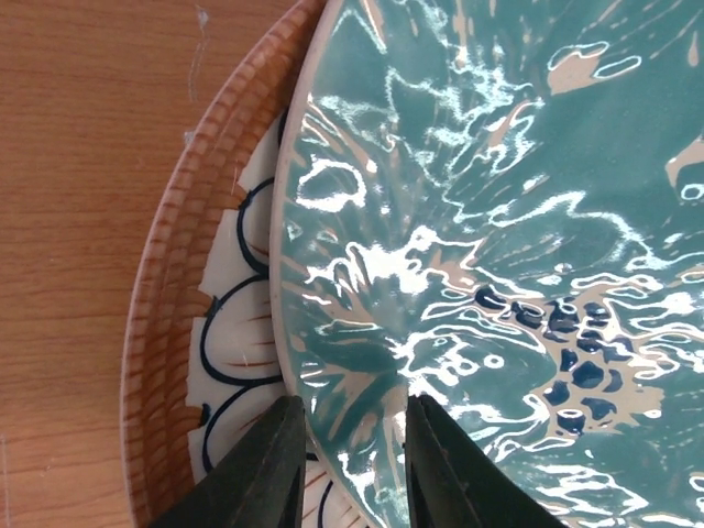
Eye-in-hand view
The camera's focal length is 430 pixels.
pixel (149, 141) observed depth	4.5 inches
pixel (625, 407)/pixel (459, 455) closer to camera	Pixel (459, 455)
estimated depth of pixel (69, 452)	4.3 inches
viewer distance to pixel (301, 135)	3.5 inches
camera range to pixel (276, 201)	3.5 inches
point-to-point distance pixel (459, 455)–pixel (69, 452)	4.0 inches
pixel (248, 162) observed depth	3.4 inches
